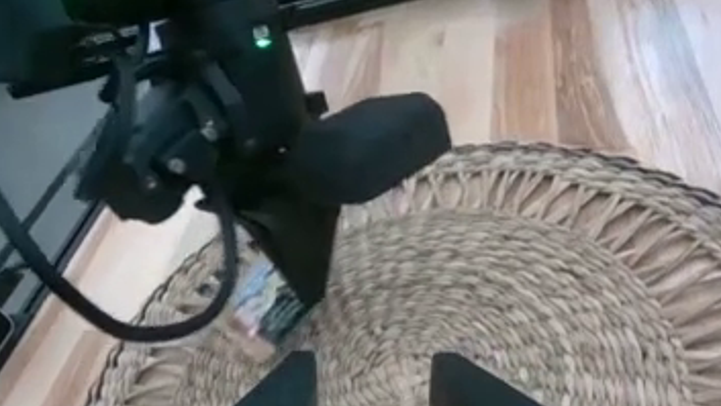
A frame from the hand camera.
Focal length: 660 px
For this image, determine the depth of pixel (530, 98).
around 48.2 centimeters
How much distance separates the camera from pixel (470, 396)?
around 8.7 centimeters
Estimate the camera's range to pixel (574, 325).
around 32.0 centimeters
